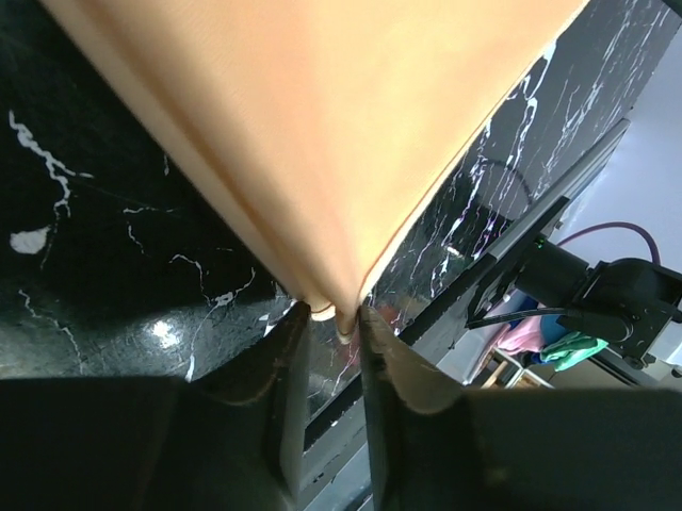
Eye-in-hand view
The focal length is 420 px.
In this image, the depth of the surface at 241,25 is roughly 3.1 inches.
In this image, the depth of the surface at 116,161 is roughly 3.1 inches.
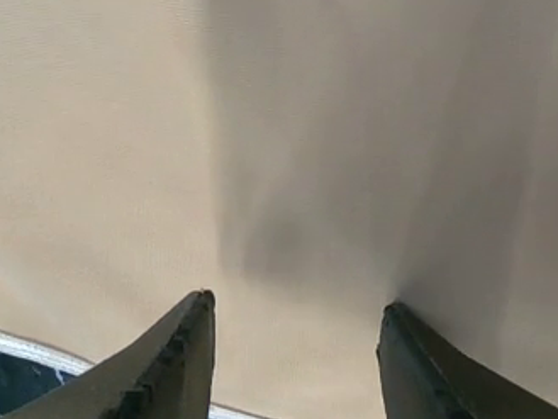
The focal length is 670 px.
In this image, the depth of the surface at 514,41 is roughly 4.2 inches.
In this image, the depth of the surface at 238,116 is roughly 5.3 inches.
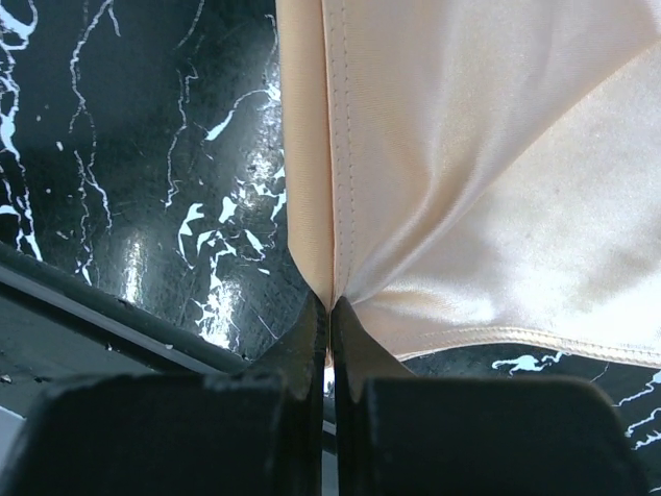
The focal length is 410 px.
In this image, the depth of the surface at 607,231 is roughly 5.6 inches.
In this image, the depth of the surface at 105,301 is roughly 9.8 inches.
